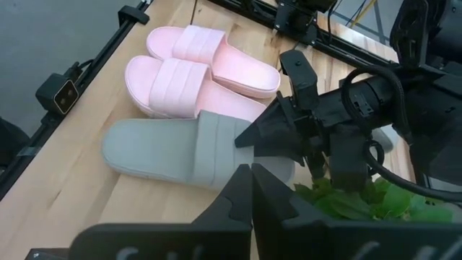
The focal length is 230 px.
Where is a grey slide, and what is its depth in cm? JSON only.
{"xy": [182, 151], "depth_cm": 32.7}
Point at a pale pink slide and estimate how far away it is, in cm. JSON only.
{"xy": [195, 43], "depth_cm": 39.4}
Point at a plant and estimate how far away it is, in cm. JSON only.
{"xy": [385, 202], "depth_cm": 24.7}
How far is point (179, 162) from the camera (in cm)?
31.9
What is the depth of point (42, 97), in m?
0.331
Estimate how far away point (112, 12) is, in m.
1.584
